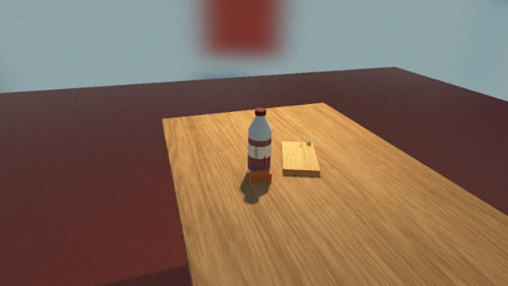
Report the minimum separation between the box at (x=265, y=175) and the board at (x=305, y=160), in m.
0.041m
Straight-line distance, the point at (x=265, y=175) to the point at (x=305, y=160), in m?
0.153m
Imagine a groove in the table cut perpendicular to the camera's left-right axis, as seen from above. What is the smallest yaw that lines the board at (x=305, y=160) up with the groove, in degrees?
3°
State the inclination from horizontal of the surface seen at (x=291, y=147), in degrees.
0°
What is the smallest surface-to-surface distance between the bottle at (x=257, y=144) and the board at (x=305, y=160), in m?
0.036m
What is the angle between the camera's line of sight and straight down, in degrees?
64°
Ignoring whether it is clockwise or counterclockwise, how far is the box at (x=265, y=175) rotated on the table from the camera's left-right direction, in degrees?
13°
